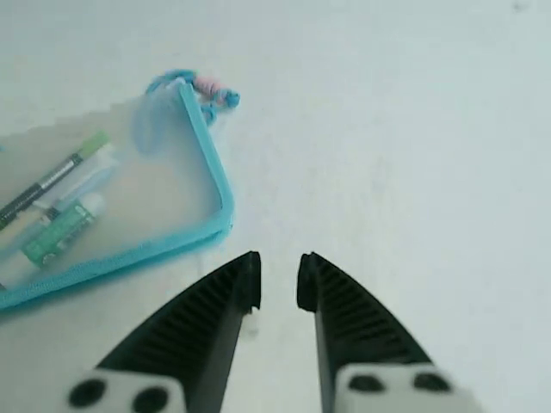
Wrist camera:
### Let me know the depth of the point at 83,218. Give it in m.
Roughly 0.29m.

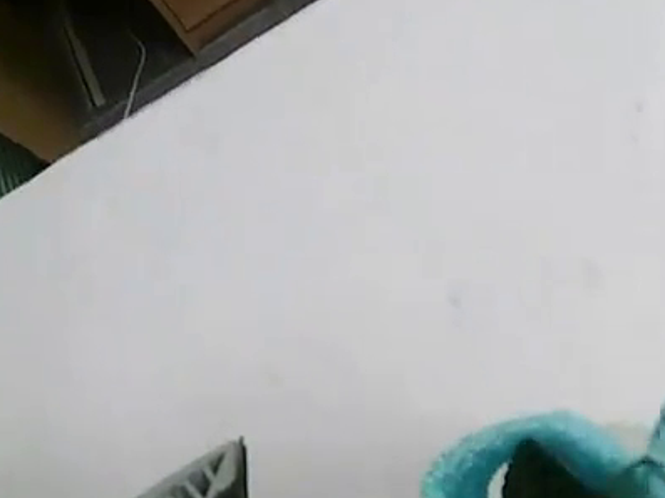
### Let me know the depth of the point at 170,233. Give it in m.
Roughly 0.35m.

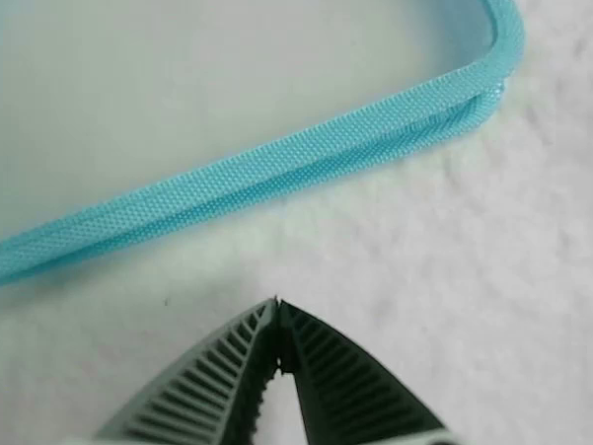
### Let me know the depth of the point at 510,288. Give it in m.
Roughly 0.16m.

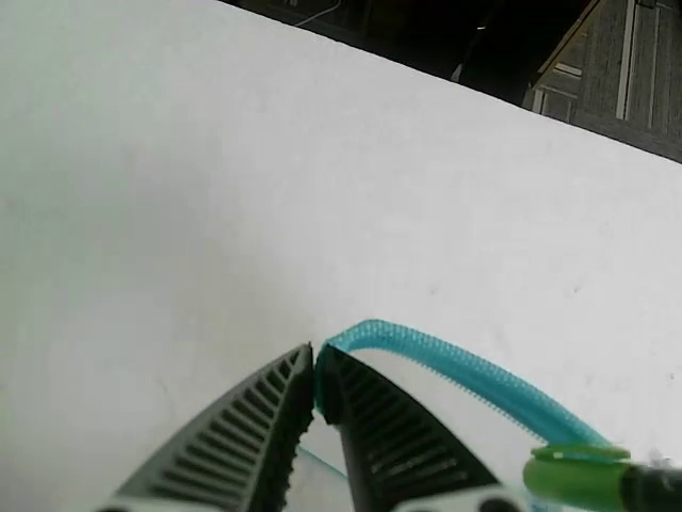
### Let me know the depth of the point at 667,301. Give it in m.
Roughly 0.33m.

